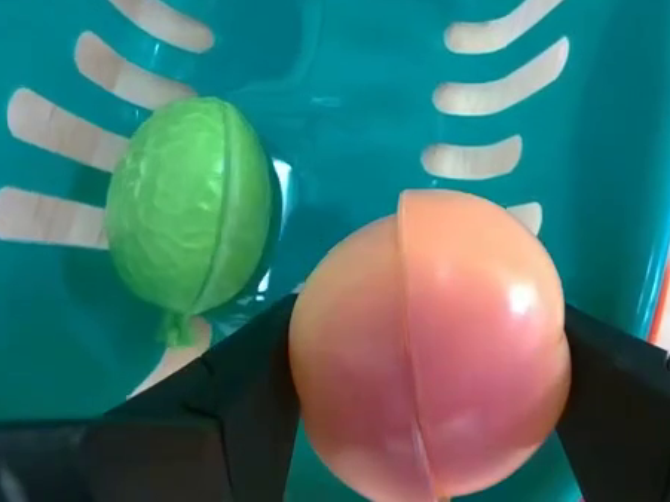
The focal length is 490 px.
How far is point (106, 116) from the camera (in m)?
0.17
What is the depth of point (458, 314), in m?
0.07
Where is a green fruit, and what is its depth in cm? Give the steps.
Pixel: (190, 187)
Endpoints: (115, 265), (265, 155)
Apparent span = √((265 − 115)² + (265 − 155)²) = 186 px
Physical span ≈ 5.5 cm
Distance = focal length × physical span / apparent span = 490 × 5.5 / 186 = 14.5 cm
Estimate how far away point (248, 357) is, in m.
0.07
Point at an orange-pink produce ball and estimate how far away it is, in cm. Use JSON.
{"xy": [428, 351], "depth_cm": 7.3}
